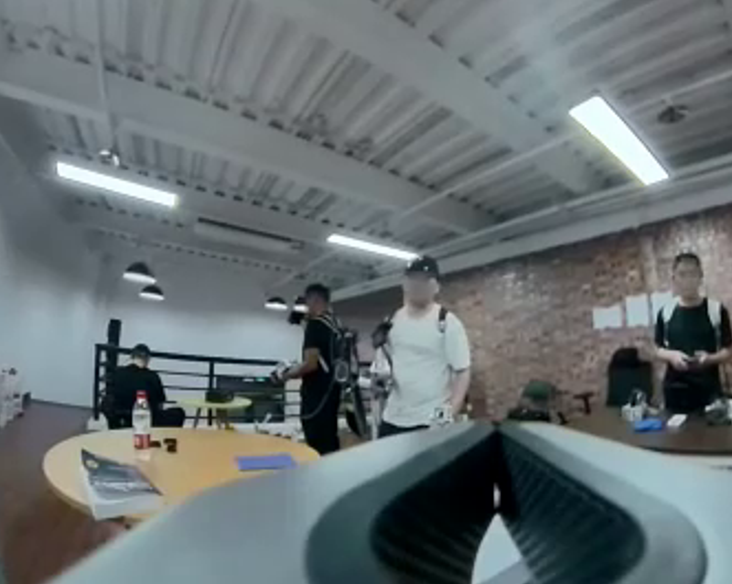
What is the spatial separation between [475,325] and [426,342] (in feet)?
9.023

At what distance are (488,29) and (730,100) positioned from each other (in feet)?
6.166

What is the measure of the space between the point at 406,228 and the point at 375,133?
6.286 feet

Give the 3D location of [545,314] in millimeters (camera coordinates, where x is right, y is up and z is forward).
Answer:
(1854, -265, 3157)

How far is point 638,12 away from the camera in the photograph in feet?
3.216

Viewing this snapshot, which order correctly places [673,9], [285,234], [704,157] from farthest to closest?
1. [285,234]
2. [704,157]
3. [673,9]

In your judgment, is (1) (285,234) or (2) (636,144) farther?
(1) (285,234)

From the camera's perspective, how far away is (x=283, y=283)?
200.08 inches

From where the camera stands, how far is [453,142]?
2.549 meters

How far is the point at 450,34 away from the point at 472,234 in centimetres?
234.8

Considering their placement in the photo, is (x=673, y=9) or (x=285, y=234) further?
(x=285, y=234)

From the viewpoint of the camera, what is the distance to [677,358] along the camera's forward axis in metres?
1.201

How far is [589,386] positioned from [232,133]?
3.768 m

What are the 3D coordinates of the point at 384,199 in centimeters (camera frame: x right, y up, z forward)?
(15.0, 86.3, 309.9)

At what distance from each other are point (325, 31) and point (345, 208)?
8.882 feet

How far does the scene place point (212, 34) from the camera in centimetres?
175.1

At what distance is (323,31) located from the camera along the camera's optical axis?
4.525ft

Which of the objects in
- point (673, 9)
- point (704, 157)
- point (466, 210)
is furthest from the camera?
point (466, 210)

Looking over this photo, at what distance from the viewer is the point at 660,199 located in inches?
83.58

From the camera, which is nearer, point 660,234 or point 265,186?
point 660,234

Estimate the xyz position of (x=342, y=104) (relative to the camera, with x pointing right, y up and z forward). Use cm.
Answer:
(-23.4, 133.8, 228.8)

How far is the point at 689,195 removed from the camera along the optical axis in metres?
1.888

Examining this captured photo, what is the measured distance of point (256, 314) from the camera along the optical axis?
16.324 feet
